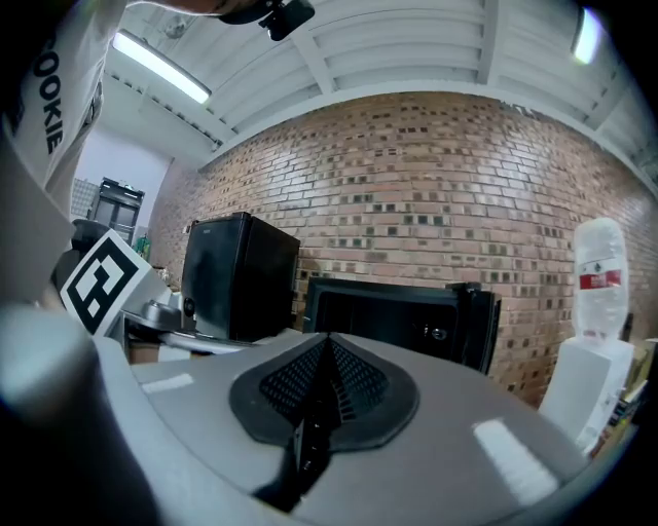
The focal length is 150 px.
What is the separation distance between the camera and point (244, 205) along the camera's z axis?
110.5 centimetres

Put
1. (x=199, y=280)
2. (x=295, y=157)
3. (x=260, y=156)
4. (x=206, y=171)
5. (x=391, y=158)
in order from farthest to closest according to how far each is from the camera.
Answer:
(x=206, y=171) → (x=260, y=156) → (x=295, y=157) → (x=391, y=158) → (x=199, y=280)

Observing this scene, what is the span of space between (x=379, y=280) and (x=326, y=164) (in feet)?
2.437

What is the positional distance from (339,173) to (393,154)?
0.314 metres

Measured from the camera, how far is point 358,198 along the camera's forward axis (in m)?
0.752

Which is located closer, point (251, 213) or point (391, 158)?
point (391, 158)

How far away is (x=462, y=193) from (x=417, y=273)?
0.442 meters

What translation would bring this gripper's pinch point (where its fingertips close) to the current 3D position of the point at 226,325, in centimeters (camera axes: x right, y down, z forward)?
(-31.3, 15.2, 30.0)

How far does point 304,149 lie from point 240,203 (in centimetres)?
67.0

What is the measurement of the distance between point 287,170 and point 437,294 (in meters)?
1.124

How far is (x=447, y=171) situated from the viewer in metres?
0.597

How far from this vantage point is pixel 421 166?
2.139ft

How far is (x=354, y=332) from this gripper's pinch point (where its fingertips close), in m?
0.555

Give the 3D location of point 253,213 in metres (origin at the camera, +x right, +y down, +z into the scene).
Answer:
(-0.561, -0.334, 1.041)

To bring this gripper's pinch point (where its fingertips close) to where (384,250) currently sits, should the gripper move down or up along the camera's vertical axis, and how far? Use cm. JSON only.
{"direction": "up", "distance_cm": 9.2}

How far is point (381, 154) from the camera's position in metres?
0.739

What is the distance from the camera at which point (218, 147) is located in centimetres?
169.0

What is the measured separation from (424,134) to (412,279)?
82.5cm

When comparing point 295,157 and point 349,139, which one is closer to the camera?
point 349,139

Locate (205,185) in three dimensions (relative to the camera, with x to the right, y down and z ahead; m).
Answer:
(-1.606, -0.944, 1.561)

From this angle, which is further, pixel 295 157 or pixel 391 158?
pixel 295 157

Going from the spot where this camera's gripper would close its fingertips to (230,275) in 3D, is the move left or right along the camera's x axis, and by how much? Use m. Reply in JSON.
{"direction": "left", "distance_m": 0.300}

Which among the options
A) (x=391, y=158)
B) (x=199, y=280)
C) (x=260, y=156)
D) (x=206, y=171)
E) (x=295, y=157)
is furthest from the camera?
(x=206, y=171)

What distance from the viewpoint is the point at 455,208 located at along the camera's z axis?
1.865ft

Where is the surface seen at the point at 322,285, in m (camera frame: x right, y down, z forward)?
(-0.019, 0.062, 0.365)

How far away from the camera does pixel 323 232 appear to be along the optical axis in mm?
796

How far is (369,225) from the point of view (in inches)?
28.01
